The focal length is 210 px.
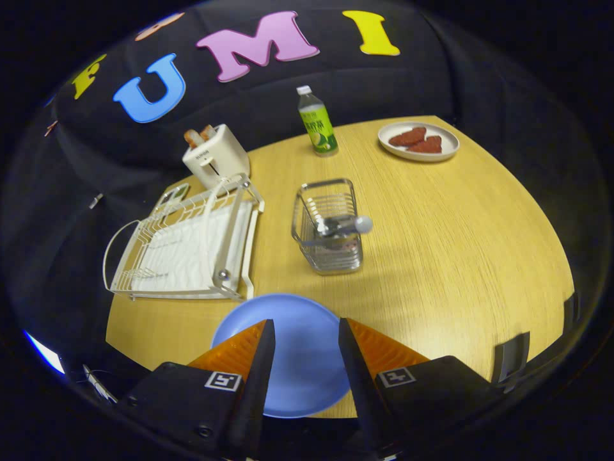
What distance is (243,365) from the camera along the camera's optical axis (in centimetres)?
7.8

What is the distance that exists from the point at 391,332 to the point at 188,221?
1.671 feet

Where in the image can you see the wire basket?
[328,225]

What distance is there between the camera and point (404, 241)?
268 millimetres

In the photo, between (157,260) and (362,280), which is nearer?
(362,280)

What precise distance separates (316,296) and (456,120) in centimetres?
98.7

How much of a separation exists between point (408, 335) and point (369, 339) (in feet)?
0.41

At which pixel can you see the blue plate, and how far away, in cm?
[301,358], 20.4 cm

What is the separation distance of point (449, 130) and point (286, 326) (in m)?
0.65

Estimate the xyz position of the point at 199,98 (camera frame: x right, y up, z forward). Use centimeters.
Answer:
(-36.2, 52.0, 49.9)

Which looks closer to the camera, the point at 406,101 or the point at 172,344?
the point at 172,344

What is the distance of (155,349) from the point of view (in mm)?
265

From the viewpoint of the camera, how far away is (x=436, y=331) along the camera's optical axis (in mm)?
173

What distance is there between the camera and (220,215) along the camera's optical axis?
0.44 meters

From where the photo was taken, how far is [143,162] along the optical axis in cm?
66.3

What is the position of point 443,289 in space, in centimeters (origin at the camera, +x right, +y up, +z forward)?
(16.3, -7.9, 20.3)

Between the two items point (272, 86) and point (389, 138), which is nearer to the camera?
point (389, 138)

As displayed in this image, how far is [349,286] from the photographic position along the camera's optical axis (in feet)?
0.83

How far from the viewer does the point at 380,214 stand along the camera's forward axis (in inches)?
12.33
